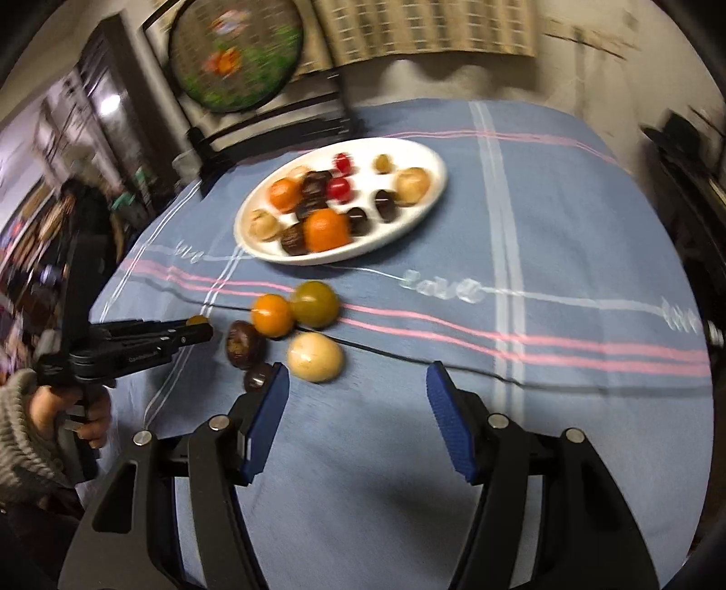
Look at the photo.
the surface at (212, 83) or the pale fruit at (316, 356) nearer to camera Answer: pale fruit at (316, 356)
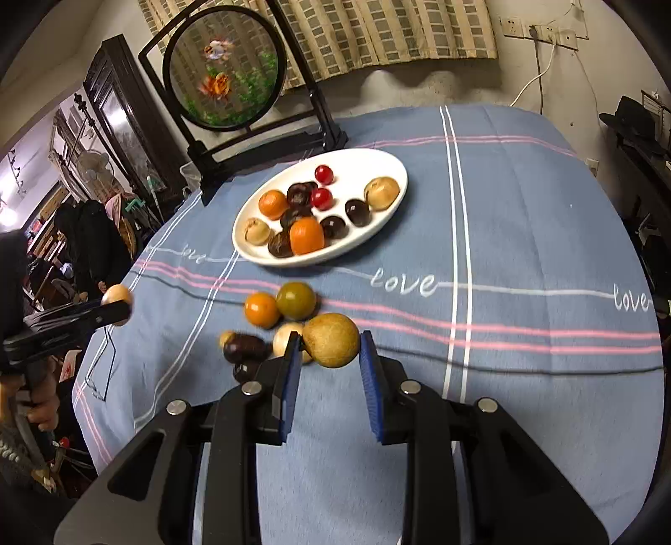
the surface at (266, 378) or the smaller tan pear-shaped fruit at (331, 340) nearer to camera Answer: surface at (266, 378)
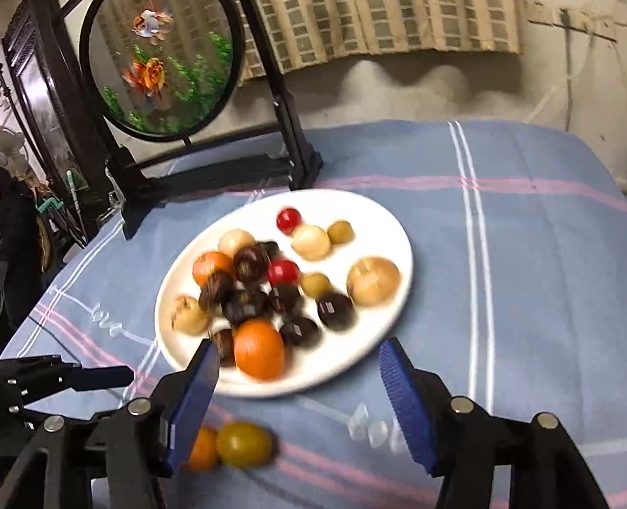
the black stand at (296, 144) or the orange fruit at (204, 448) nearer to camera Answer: orange fruit
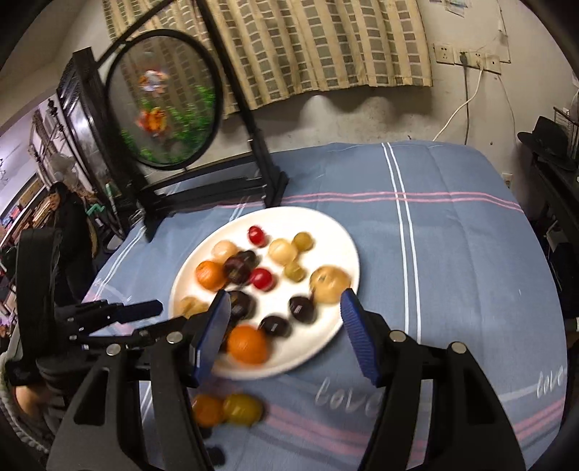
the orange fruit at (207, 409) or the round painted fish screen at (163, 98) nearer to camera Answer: orange fruit
